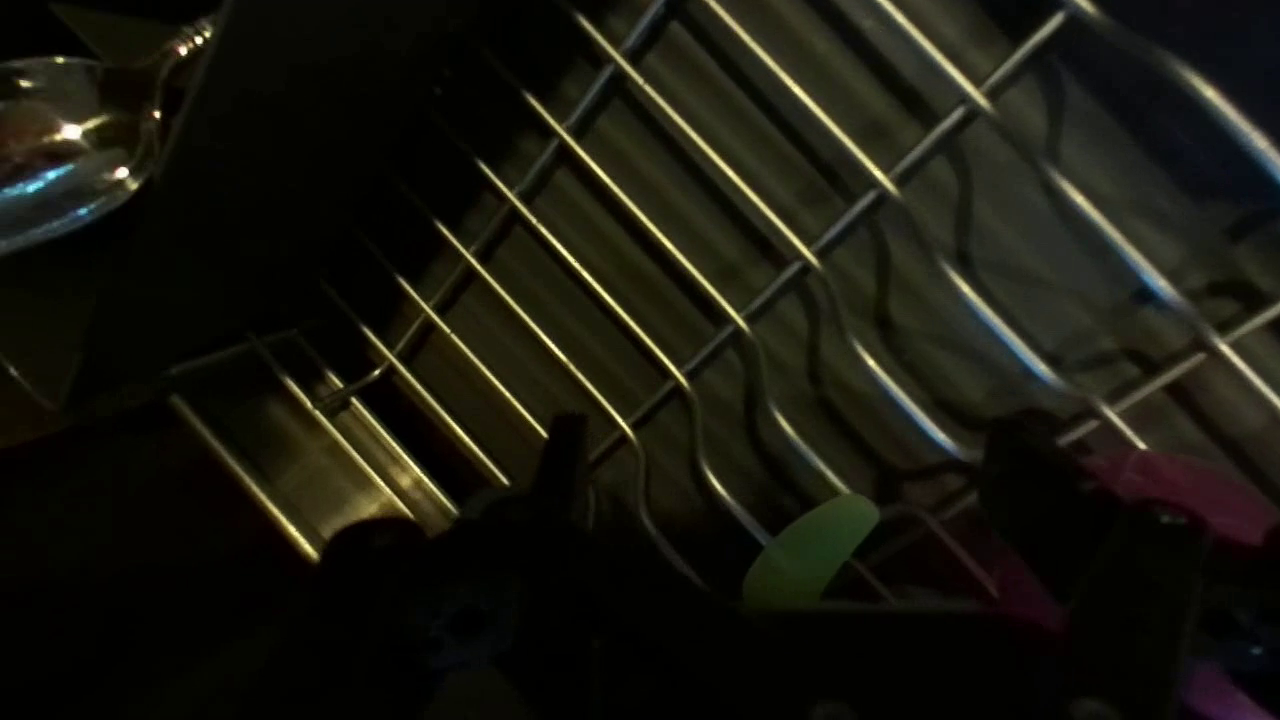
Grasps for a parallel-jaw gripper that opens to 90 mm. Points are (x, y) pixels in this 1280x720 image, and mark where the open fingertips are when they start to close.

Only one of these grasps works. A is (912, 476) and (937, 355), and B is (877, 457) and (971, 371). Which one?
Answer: B

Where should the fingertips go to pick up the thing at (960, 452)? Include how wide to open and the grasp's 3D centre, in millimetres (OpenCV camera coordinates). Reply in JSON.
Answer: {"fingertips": [[877, 460], [975, 372]], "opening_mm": 44, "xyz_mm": [93, 19, 244]}

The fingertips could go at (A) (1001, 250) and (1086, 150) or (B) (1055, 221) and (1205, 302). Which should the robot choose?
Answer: B

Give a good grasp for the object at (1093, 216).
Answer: [[1105, 151], [1149, 356]]

